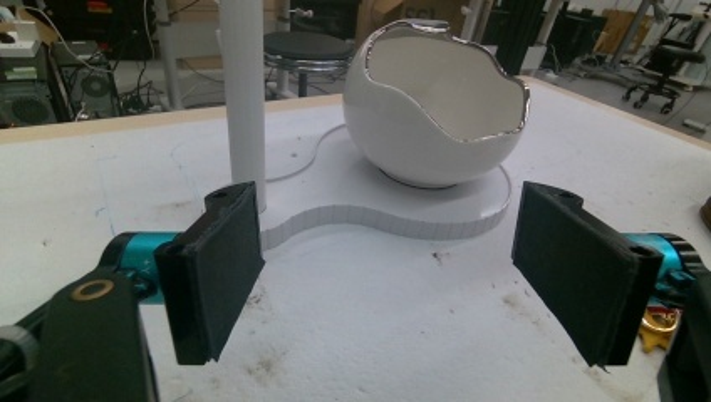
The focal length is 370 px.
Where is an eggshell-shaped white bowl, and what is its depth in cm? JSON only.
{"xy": [435, 104], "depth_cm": 33.0}
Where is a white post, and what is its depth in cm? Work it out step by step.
Position in the image: (238, 76)
Opposite edges: (227, 106), (263, 105)
Size in pixels = √((263 − 227)² + (106 − 105)²) = 36 px
Real size ≈ 1.9 cm
Depth = focal length × real size / size in pixels = 370 × 1.9 / 36 = 19.5 cm
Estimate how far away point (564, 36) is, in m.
3.529
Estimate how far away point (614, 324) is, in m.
0.069
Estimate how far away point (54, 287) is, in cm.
18.3
